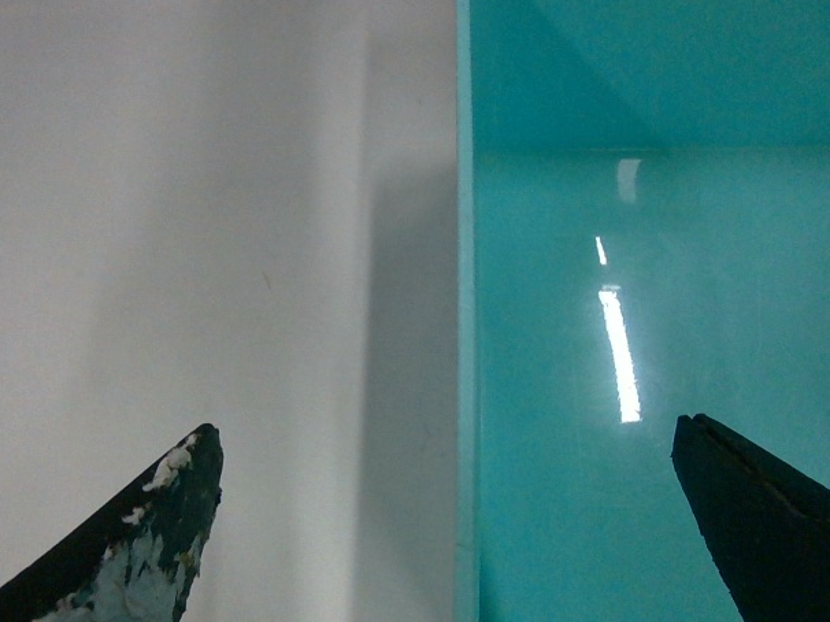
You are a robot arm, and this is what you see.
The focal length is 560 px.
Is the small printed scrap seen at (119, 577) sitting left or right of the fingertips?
Left, I think.
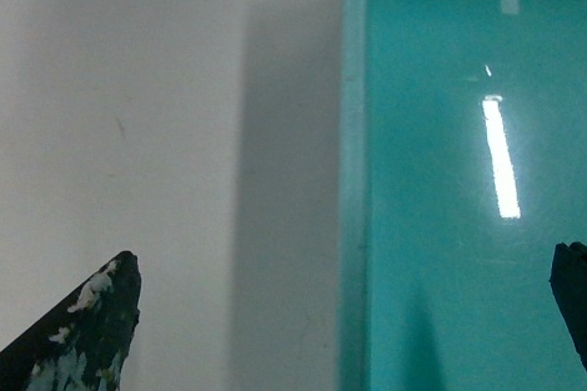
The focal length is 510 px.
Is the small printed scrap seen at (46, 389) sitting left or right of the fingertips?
Left, I think.
